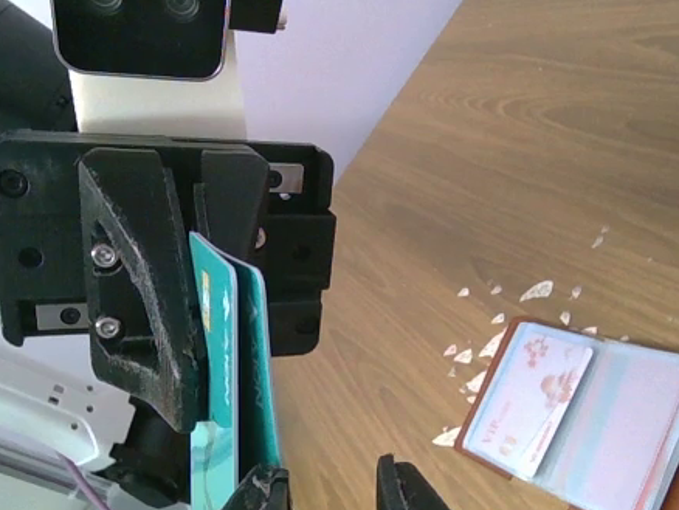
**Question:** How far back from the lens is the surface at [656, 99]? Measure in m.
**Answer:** I'd estimate 0.444 m.

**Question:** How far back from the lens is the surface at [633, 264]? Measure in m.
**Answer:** I'd estimate 0.385 m.

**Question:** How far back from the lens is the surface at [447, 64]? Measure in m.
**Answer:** I'd estimate 0.731 m.

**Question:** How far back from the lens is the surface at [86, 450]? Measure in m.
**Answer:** I'd estimate 0.484 m.

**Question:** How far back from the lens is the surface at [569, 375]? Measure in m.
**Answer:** I'd estimate 0.363 m.

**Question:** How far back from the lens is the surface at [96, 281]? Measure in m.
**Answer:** I'd estimate 0.157 m.

